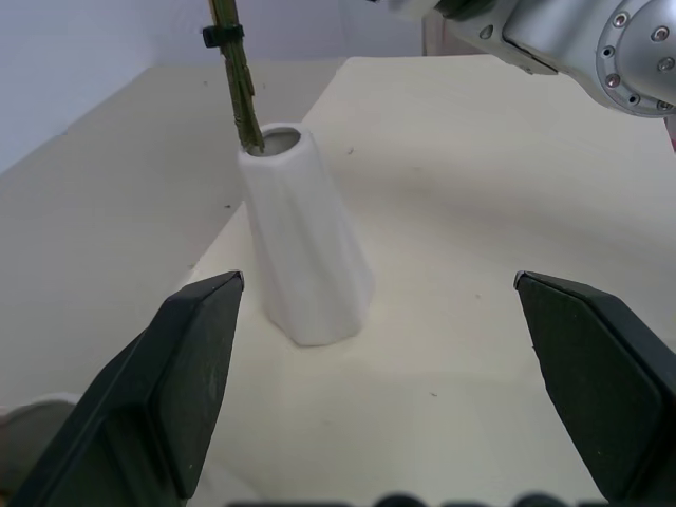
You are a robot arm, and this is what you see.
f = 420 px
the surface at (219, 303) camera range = 85 millimeters
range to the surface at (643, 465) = 62 millimeters
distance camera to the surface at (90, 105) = 674 millimeters
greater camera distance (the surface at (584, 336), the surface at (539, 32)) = The surface at (539, 32)
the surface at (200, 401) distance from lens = 72 millimeters
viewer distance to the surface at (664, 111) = 191 millimeters
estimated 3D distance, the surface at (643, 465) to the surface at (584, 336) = 22 millimeters
